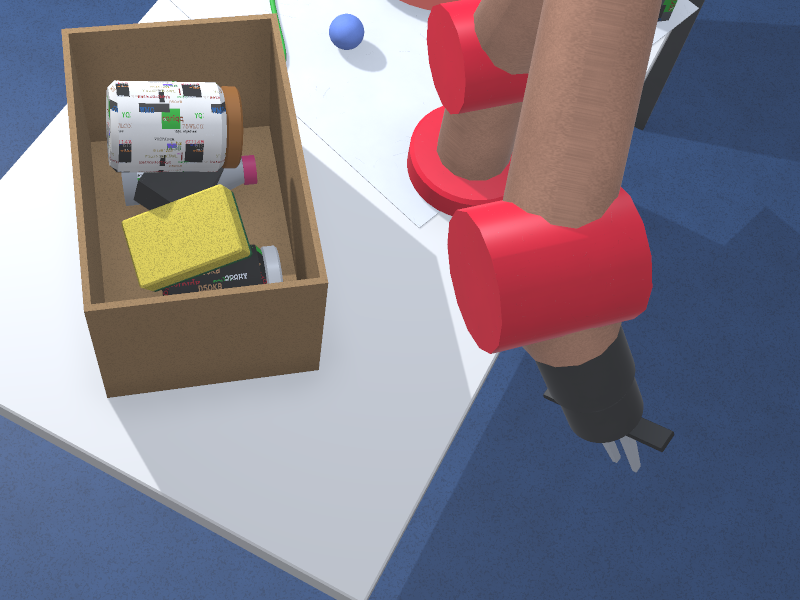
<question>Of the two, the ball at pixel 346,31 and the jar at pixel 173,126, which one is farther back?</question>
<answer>The ball is the farther one.</answer>
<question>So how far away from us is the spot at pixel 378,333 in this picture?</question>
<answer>Roughly 1150 millimetres.</answer>
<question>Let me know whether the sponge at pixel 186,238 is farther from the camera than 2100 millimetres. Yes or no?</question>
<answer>no</answer>
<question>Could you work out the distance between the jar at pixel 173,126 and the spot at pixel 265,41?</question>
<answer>Just about 164 millimetres.</answer>
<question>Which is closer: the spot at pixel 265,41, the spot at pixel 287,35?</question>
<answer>The closer one is the spot at pixel 265,41.</answer>
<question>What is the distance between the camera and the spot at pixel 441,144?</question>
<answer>It's 1201 millimetres away.</answer>
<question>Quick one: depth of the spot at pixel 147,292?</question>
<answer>Roughly 1141 millimetres from the viewpoint.</answer>
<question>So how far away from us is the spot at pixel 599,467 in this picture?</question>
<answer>About 1793 millimetres.</answer>
